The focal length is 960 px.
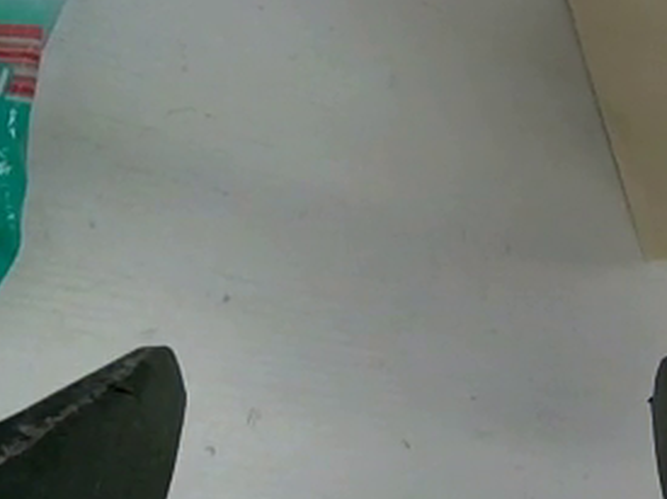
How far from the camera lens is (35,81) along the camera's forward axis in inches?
12.49

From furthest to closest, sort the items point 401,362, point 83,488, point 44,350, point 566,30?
point 566,30 → point 401,362 → point 44,350 → point 83,488

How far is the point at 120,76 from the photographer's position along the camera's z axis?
35.5 centimetres

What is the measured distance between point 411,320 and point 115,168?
5.17 inches

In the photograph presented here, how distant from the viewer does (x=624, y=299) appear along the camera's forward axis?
1.462ft

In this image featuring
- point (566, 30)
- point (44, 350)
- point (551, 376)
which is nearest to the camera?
point (44, 350)

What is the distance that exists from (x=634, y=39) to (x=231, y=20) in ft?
0.574

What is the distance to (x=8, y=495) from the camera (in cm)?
9.8

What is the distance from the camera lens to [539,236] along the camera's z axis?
42.9cm

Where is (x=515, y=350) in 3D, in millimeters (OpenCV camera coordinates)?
(81, 44, 414)

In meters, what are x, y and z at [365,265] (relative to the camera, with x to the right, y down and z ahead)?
(0.014, 0.006, 0.388)

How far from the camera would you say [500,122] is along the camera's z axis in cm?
42.7

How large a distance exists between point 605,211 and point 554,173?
0.034 meters

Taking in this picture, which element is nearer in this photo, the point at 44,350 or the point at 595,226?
the point at 44,350

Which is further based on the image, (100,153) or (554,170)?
(554,170)

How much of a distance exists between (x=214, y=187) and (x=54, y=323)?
7.6 cm

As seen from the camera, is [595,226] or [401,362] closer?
[401,362]

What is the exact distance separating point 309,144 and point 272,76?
1.18 inches

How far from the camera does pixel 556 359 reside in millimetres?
424

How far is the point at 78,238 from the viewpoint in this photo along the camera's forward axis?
0.341 metres

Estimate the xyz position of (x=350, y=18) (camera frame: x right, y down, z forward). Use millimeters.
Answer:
(8, -96, 401)

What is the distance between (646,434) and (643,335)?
0.048 meters

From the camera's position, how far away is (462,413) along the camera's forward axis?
39.8 cm
